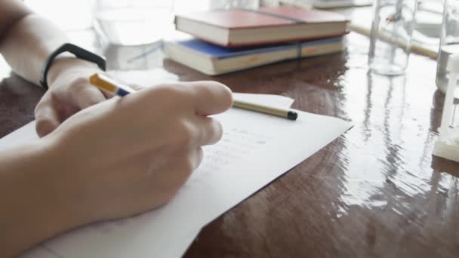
Q: The blue notebook seen at (244, 55) closer than 30 cm to the lens?
A: No
Q: Which would the camera see as farther away: the spot at (298, 216) or the red book seen at (261, 26)? Reply in plain English.
A: Between the spot at (298, 216) and the red book seen at (261, 26), the one lying at greater depth is the red book seen at (261, 26).
Q: Between the blue notebook seen at (244, 55) and the red book seen at (261, 26), how far is it? Reply in plain English.
A: The distance of the red book seen at (261, 26) from the blue notebook seen at (244, 55) is about 3.8 cm.
